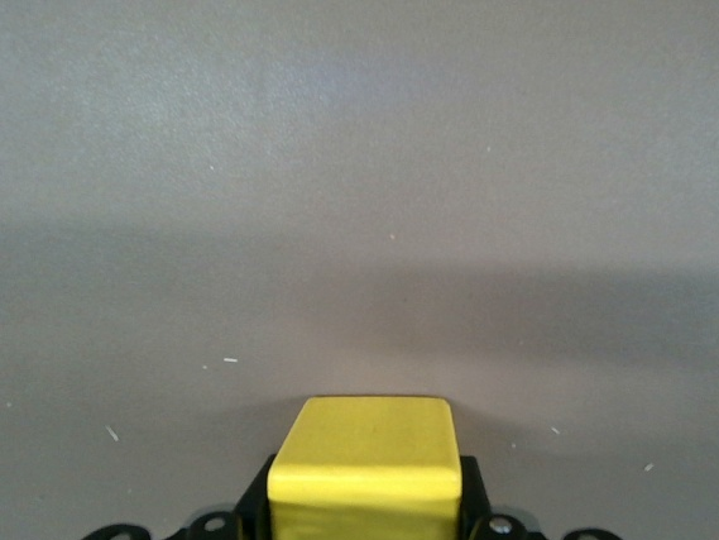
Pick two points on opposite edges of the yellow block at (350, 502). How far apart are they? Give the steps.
Actual size ≈ 4.8 cm
Edges: (271, 502), (459, 502)
Apparent size = 459 - 271 = 188 px
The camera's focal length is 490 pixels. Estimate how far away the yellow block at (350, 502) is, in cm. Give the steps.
Depth = focal length · actual size / apparent size = 490 · 4.8 / 188 = 12.5 cm
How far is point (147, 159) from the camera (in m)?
0.156
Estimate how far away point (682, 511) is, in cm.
17.7
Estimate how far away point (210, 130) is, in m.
0.154
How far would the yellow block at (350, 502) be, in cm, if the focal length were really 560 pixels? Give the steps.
Depth = focal length · actual size / apparent size = 560 · 4.8 / 188 = 14.3 cm
